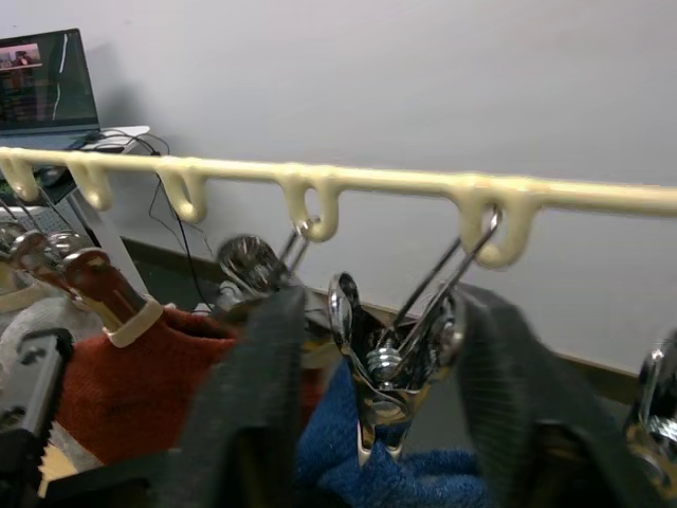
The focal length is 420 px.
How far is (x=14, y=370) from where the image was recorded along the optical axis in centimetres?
11.1

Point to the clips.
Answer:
(386, 365)

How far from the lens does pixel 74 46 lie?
38.54 inches

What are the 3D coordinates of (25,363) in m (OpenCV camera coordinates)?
(-0.086, 0.031, 0.111)

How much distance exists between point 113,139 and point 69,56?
0.233 m

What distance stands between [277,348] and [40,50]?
1276mm

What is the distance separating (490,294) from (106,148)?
105.9 centimetres

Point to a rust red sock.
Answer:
[139, 370]

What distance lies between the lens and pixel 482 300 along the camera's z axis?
8.8 cm

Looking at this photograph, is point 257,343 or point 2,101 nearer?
point 257,343

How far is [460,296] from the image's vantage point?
0.091m

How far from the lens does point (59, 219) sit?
853mm

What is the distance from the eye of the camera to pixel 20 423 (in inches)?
3.85

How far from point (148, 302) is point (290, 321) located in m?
0.110

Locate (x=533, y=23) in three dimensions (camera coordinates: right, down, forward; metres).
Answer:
(0.318, -0.369, 0.670)

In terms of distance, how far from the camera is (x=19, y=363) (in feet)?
0.367

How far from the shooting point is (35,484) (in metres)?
0.095
